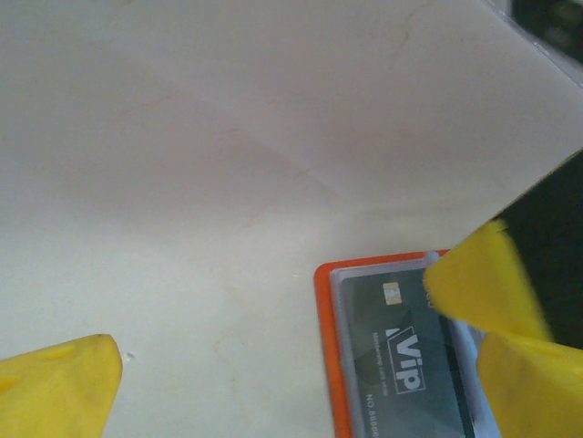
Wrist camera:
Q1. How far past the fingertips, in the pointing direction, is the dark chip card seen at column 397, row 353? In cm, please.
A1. 6.7 centimeters.

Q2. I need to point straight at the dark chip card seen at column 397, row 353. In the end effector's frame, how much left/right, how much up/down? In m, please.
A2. Right by 0.052 meters and down by 0.071 meters.

